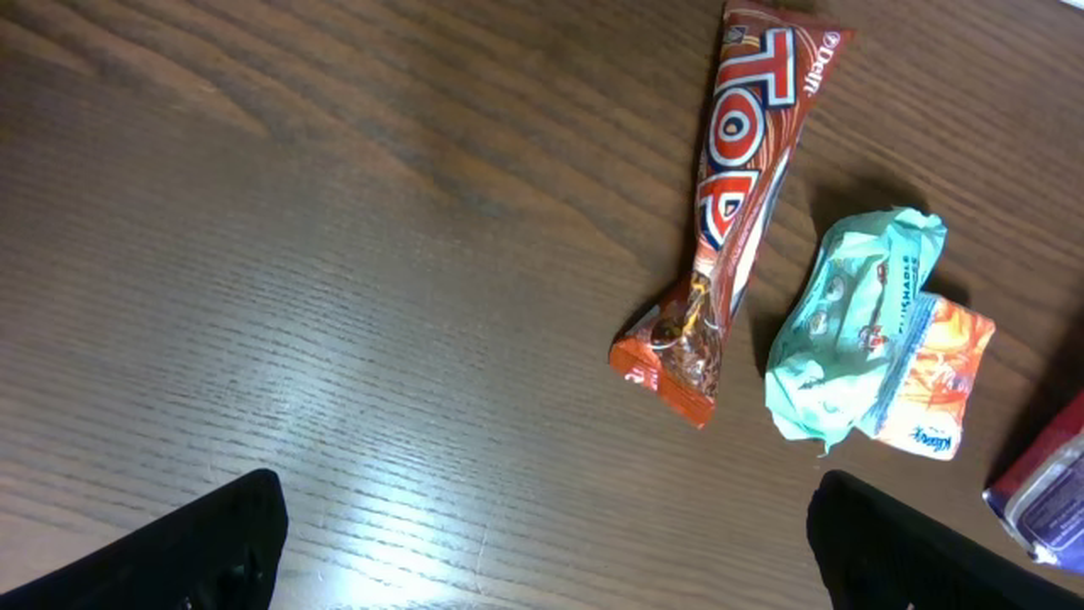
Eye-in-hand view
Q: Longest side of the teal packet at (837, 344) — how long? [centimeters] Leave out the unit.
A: 11.4
